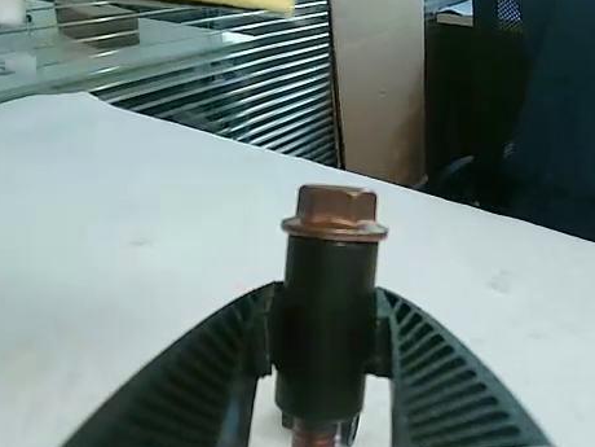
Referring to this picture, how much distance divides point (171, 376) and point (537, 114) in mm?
510

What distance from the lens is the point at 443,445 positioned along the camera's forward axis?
84 millimetres

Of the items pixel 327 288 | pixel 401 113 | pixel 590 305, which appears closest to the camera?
pixel 327 288

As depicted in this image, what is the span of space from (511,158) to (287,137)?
992 millimetres

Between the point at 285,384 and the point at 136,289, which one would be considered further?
the point at 136,289

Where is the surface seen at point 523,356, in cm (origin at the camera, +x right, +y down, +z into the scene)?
(12.5, 7.4, 31.9)

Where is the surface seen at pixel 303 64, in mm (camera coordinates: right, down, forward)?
(15, -410, 1495)

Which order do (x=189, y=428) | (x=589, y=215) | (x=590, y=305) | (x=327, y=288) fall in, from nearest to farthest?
(x=189, y=428)
(x=327, y=288)
(x=590, y=305)
(x=589, y=215)

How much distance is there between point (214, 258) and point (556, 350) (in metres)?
0.231

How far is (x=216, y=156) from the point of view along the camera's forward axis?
60.0 cm

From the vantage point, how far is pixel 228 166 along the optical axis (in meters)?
0.573

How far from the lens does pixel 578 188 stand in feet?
1.692

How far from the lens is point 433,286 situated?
37.8 cm

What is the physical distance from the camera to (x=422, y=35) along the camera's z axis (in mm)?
1980

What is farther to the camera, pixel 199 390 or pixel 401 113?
pixel 401 113

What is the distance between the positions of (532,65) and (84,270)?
0.426 m

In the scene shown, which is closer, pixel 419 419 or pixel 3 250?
pixel 419 419

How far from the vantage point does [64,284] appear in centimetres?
38.9

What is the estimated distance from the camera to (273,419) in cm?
28.5

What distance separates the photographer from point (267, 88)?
1.417m

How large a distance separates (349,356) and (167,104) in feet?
3.703

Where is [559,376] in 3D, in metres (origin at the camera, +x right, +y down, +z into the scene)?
(0.139, 0.081, 0.305)

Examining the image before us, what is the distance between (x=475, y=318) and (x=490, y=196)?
0.310 m
